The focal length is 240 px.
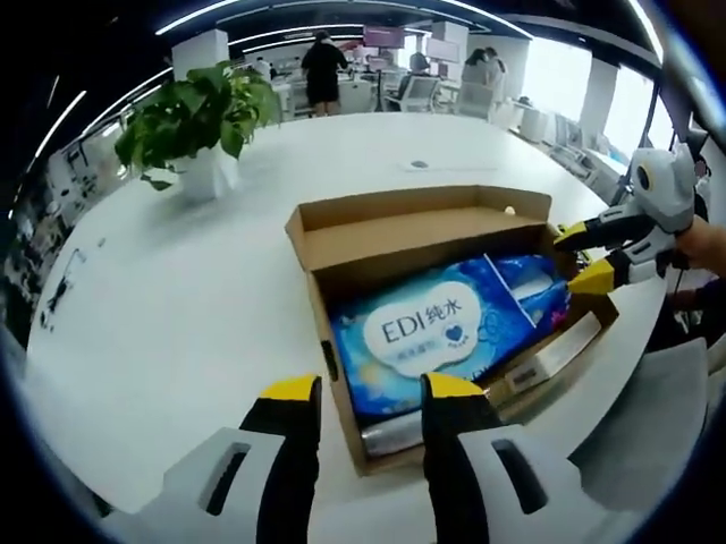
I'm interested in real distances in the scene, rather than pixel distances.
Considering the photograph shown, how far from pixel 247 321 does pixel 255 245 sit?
13.1 cm

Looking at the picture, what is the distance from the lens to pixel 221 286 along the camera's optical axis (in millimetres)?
280

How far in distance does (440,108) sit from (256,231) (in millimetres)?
3508

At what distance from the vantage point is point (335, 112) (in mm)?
2335

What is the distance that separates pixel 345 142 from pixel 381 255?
0.56 m

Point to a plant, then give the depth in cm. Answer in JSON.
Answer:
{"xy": [200, 115], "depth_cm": 26.2}

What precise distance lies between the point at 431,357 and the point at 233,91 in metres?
0.54

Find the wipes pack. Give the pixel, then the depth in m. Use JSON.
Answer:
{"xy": [427, 330], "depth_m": 0.201}

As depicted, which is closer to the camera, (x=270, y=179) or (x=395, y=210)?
(x=395, y=210)

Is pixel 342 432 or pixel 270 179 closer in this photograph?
pixel 342 432

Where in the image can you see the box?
[422, 232]

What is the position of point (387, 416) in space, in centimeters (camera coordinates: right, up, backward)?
(1.3, -11.9, -16.8)

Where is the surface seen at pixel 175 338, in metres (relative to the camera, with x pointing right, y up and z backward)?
(-0.255, -0.088, -0.224)

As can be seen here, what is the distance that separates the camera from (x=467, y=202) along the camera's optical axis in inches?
14.65

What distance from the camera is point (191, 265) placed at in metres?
0.30

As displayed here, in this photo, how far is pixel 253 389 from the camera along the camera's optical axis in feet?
0.65

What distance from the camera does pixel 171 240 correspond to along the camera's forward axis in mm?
345

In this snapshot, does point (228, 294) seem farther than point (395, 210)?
No

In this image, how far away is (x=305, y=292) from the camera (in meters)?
0.28

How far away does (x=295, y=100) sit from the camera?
2.30 metres
